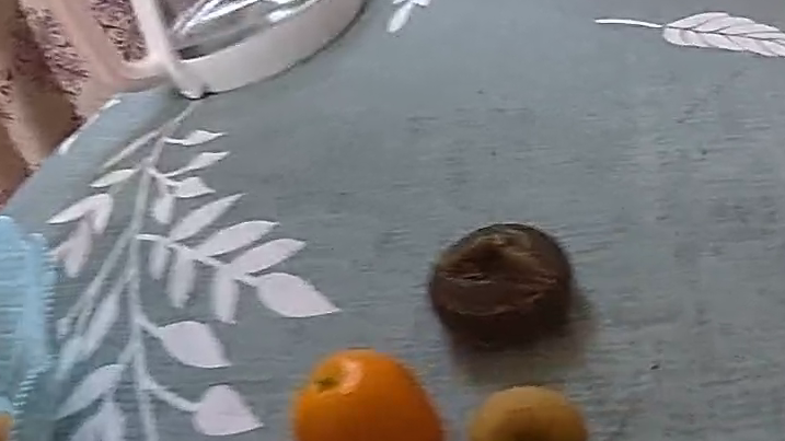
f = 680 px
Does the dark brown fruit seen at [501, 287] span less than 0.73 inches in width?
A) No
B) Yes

A)

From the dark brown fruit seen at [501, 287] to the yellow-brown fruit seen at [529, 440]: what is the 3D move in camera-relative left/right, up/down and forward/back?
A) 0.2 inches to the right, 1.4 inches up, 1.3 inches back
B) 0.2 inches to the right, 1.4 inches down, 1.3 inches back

B)

